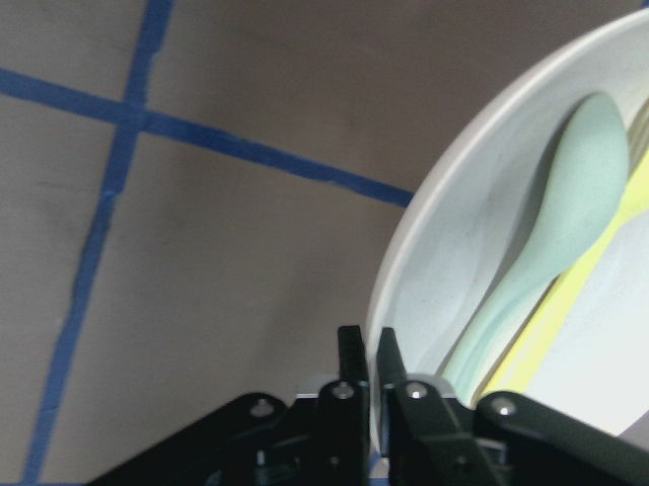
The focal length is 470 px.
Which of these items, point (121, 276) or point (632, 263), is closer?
point (632, 263)

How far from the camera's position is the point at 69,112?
0.659 ft

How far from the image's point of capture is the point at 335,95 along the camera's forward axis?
0.232 meters

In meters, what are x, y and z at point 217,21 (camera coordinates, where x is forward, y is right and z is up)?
(0.202, -0.049, 0.094)

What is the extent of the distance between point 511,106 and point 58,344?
0.800 feet

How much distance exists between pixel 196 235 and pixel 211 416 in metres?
0.151

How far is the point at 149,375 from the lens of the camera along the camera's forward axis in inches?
10.74

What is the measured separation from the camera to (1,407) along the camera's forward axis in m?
0.255

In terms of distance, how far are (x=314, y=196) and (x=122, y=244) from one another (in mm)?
99

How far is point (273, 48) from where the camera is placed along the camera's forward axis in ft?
0.700

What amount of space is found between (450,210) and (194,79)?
0.428 feet

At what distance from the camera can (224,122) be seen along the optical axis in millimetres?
222

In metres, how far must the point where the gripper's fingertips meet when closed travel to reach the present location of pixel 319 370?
0.162

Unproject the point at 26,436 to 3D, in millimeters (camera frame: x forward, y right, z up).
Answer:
(268, -174, -111)

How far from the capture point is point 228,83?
21.5 centimetres

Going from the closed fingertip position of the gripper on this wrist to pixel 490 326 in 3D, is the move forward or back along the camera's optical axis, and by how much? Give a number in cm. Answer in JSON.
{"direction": "forward", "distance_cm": 1.9}

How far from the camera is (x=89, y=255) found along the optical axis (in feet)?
0.757

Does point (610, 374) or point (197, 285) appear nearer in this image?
point (610, 374)

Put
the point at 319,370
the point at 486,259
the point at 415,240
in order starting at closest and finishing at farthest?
the point at 415,240 < the point at 486,259 < the point at 319,370

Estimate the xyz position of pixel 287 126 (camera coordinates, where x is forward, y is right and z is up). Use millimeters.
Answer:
(232, -22, 56)

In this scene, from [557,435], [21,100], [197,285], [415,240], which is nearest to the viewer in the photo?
[557,435]

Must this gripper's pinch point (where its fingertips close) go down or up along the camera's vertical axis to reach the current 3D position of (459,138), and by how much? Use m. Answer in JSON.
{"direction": "up", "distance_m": 0.067}

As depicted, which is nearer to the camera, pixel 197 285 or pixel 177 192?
pixel 177 192

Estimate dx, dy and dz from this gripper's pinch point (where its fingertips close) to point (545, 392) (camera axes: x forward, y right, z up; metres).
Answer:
(0.056, 0.085, -0.030)

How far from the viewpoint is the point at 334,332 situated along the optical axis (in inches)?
11.86

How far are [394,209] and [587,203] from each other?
12.8 centimetres

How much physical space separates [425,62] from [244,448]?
203 millimetres
